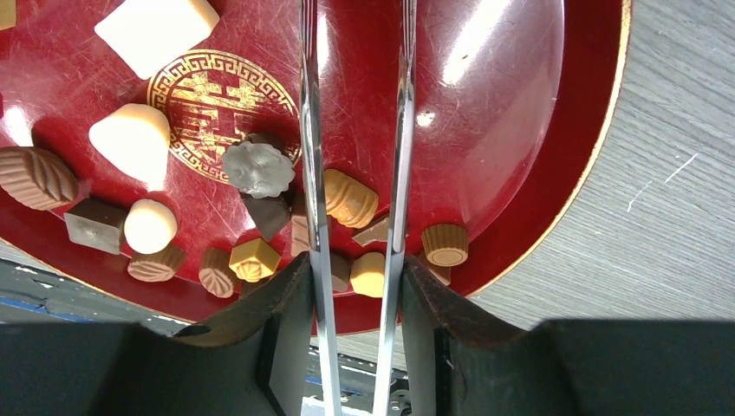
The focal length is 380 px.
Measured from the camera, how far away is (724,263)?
211 millimetres

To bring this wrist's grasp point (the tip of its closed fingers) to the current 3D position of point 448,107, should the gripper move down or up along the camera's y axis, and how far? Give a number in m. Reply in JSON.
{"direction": "up", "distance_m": 0.062}

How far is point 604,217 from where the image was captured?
7.68 inches

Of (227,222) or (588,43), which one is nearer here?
(588,43)

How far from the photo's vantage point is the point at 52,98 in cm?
16.6

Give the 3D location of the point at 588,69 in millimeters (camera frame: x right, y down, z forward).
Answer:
(77, -49, 126)

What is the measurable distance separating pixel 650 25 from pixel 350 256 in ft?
0.560

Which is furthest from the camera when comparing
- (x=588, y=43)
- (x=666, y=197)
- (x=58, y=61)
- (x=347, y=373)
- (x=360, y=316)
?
(x=347, y=373)

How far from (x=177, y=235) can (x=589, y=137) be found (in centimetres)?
22.0

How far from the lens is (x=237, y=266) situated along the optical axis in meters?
0.221

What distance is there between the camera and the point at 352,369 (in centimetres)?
35.4

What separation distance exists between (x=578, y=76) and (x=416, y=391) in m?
0.119

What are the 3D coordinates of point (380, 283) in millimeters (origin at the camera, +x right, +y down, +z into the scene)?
(10, 41, 217)

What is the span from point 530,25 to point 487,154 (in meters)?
0.055

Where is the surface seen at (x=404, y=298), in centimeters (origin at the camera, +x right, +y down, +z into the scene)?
(1.3, 2.7, 11.8)

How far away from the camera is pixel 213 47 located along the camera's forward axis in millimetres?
145

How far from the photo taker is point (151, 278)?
0.235 m

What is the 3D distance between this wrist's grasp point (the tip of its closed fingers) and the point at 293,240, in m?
0.059

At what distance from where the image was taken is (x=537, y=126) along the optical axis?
0.518 feet

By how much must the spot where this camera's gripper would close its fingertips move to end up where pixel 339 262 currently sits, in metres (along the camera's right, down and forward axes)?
(-0.011, 0.011, 0.070)

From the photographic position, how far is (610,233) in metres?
0.203

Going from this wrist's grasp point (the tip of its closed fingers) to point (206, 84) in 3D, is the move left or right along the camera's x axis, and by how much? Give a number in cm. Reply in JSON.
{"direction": "left", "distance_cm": 6.2}

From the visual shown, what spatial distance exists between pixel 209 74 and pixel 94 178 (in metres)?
0.100

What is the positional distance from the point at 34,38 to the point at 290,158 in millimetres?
110

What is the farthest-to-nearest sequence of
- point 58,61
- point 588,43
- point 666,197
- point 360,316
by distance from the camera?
point 360,316 > point 666,197 > point 58,61 > point 588,43

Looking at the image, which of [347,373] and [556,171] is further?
[347,373]

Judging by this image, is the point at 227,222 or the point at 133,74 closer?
the point at 133,74
